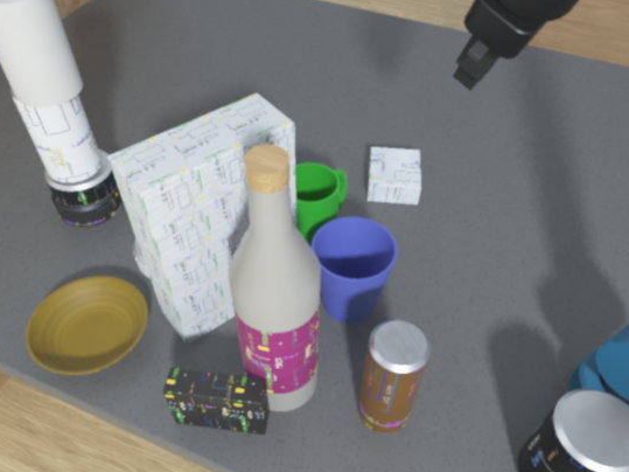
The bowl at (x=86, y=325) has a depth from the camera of 62.6 cm.
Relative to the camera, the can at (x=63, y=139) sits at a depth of 64.1 cm.
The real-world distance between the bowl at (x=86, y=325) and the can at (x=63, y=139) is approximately 21.5 cm.
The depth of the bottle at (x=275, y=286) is 41.8 cm.
